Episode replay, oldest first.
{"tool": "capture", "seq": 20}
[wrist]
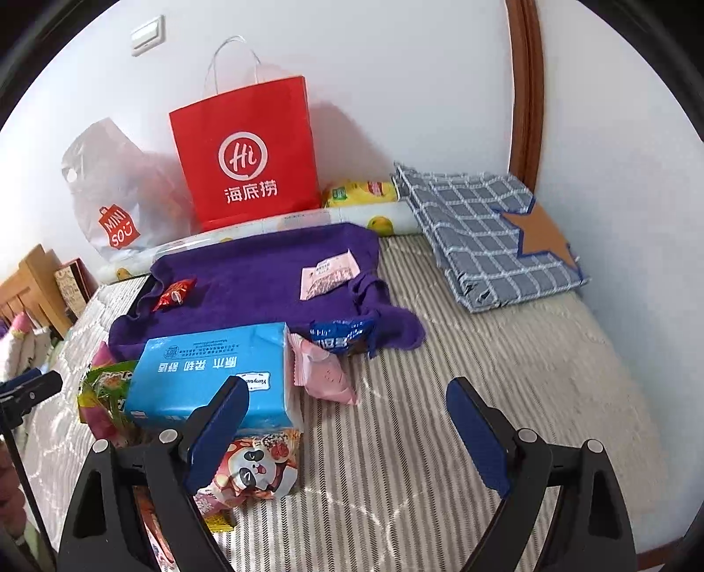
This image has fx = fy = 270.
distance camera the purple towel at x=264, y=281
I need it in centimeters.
36.0 cm.
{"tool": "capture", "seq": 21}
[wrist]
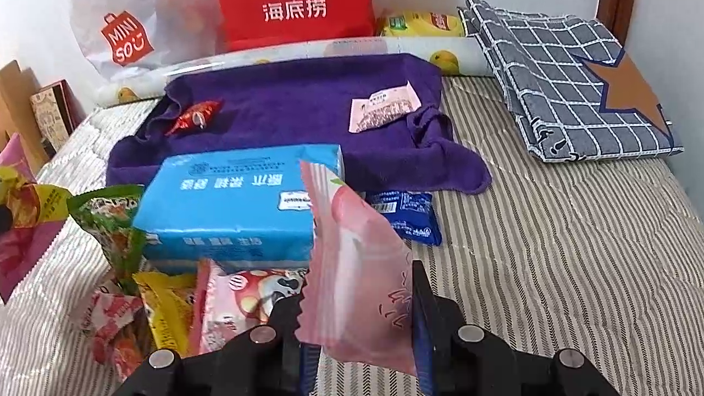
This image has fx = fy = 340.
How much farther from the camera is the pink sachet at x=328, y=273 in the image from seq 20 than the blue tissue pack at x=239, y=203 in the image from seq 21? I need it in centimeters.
11.6 cm.
